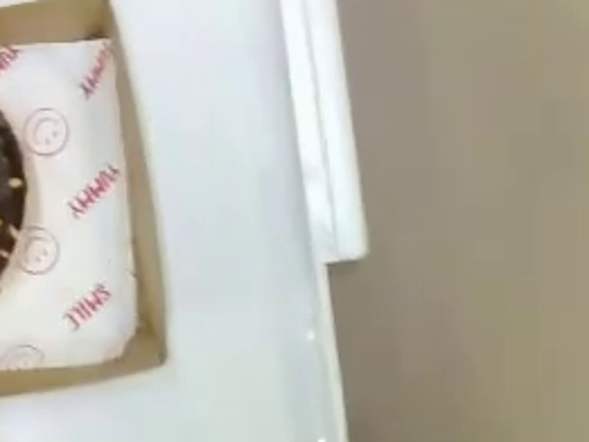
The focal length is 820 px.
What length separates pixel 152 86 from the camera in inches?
11.81

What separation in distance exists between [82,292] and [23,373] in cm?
3.8

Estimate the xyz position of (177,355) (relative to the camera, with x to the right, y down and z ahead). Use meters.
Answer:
(-0.045, 0.051, 0.306)

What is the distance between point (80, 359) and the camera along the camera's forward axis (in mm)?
303

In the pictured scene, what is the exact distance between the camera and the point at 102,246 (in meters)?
0.30

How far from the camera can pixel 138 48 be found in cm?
29.9

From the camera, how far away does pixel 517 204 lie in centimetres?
31.9

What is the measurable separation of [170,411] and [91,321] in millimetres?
46

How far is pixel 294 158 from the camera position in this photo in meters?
0.30

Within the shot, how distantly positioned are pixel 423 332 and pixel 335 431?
0.05m

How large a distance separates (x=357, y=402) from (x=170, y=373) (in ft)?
0.25

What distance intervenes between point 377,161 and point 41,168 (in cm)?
12.8

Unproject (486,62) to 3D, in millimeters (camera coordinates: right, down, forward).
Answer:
(76, -64, 315)

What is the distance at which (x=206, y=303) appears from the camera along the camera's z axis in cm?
30.6

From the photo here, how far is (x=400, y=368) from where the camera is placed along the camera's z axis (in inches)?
12.56

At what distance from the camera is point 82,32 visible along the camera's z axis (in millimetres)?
289

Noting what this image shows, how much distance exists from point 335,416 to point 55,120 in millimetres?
152

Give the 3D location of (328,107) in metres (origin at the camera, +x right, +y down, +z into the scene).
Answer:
(0.012, -0.040, 0.284)
